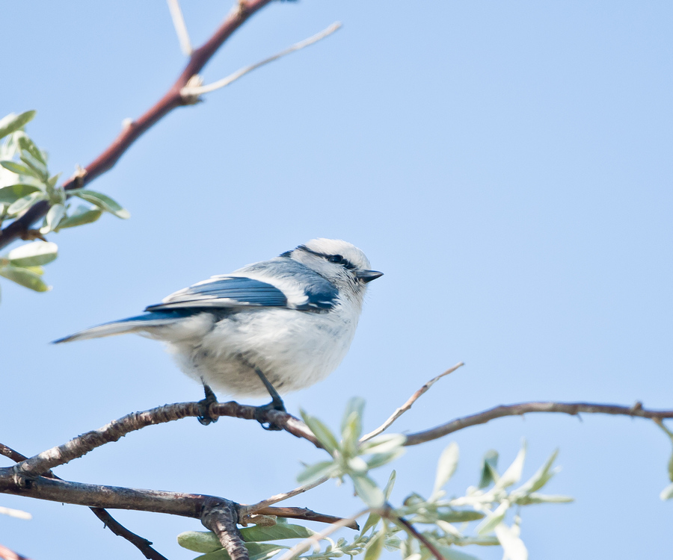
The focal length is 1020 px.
What's the depth to the perched bird at column 260, row 322? Roughly is fine. 37cm
Estimate the physical length of the perched bird at column 260, row 322 from the picture. Roughly is fine. 12cm
Any idea how wide the perched bird at column 260, row 322 is? Roughly is fine. 5cm
